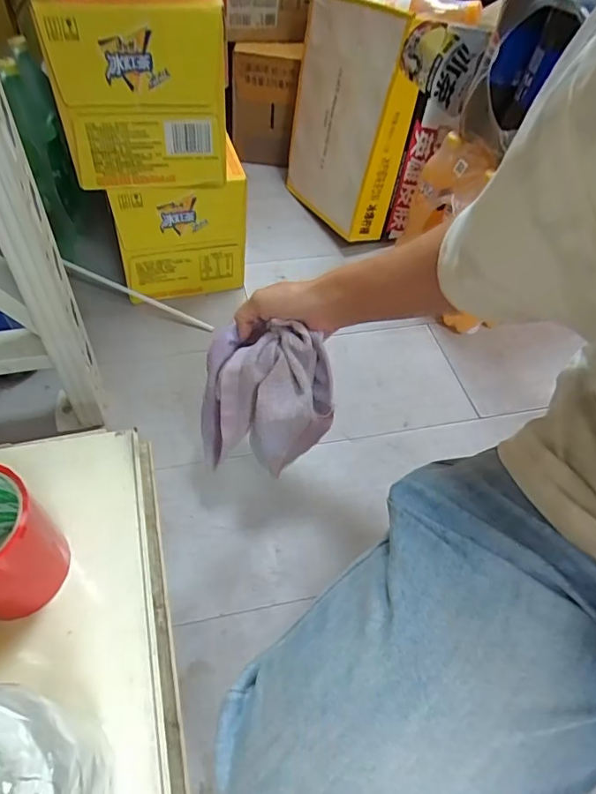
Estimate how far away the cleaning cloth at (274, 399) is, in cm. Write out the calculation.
Endpoints: (274, 321), (274, 476)
Actual size ≈ 17.1 cm
Size in the image = 476 − 321 = 155 px
Focal length ≈ 500 px
Distance = focal length × actual size / size in the image = 500 × 17.1 / 155 = 55.2 cm
